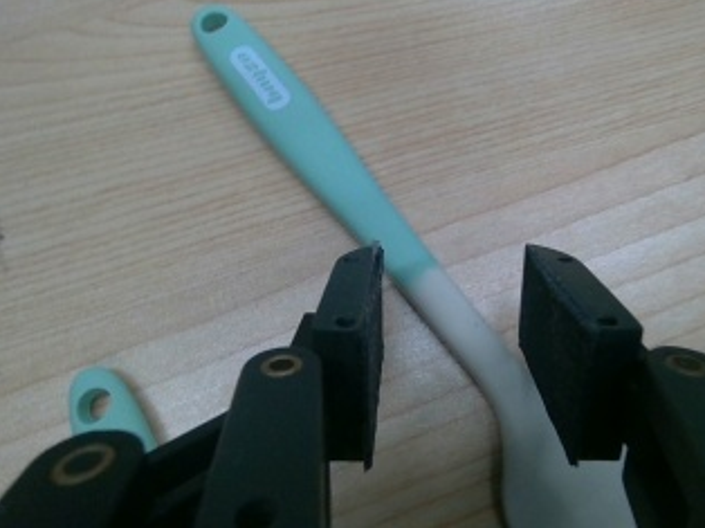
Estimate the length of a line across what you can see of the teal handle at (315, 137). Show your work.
True size: about 1.6 cm
Edges: (287, 162), (333, 123)
Size in the image = sqrt((333 - 287)^2 + (162 - 123)^2) = 60 px
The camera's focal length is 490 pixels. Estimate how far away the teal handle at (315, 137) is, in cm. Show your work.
Depth = focal length * true size / size in the image = 490 * 1.6 / 60 = 13.1 cm
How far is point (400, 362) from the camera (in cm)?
11.6
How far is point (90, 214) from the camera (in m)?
0.130
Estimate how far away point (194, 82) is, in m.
0.143
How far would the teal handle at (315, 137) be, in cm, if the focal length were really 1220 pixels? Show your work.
Depth = focal length * true size / size in the image = 1220 * 1.6 / 60 = 32.5 cm
